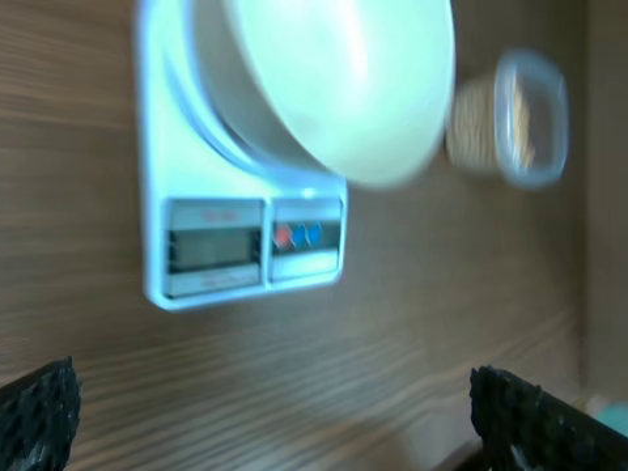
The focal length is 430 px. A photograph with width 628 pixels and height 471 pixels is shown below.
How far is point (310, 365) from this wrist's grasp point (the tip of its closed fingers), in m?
0.241

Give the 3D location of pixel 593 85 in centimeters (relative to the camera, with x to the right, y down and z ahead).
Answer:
(51.0, -27.5, 80.8)

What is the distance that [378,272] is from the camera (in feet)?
1.254

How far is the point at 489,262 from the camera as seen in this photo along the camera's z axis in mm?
537

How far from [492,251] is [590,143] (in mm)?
441

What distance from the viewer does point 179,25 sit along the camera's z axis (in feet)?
0.668

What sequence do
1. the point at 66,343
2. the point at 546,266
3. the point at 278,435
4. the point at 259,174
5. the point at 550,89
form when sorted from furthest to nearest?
the point at 546,266 > the point at 550,89 > the point at 278,435 > the point at 259,174 > the point at 66,343

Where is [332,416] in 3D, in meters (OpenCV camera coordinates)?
(0.015, 0.147, 0.344)

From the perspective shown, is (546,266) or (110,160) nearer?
(110,160)

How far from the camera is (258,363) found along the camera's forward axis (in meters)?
0.291

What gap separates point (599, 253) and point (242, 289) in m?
0.796

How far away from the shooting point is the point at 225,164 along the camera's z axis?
24.1 cm

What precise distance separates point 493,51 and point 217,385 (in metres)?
0.508

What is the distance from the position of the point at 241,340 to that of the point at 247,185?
10.4cm

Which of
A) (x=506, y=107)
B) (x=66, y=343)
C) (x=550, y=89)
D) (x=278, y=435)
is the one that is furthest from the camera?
(x=550, y=89)

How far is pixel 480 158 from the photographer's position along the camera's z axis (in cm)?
44.0

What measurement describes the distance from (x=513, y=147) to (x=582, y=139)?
1.631 ft

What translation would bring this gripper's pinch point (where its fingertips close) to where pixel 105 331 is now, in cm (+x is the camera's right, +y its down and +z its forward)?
(-10.4, 1.7, 12.3)

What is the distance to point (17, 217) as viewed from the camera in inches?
7.45

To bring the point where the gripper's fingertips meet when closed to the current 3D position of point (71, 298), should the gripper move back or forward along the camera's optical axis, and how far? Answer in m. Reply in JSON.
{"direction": "forward", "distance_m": 0.111}

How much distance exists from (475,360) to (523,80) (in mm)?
320

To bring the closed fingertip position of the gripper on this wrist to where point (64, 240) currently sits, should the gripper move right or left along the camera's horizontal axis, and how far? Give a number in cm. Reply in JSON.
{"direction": "left", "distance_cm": 11.7}

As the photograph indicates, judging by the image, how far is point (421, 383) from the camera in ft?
1.430

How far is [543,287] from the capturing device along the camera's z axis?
0.671 m

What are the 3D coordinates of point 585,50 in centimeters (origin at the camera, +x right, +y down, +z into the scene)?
(48.6, -33.3, 79.1)

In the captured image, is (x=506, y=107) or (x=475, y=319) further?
(x=475, y=319)

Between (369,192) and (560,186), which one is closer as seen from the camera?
(369,192)
